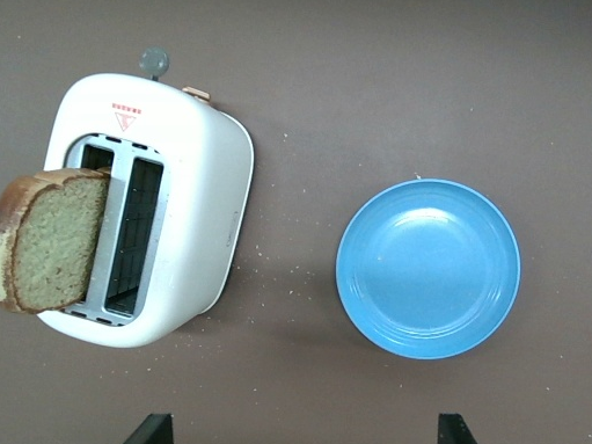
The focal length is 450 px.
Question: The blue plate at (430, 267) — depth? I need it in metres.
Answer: 0.50 m

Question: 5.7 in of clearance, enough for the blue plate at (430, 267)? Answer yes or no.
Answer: No

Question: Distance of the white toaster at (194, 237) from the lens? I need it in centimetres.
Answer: 37 cm

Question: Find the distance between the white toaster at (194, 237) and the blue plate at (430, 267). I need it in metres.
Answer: 0.26 m

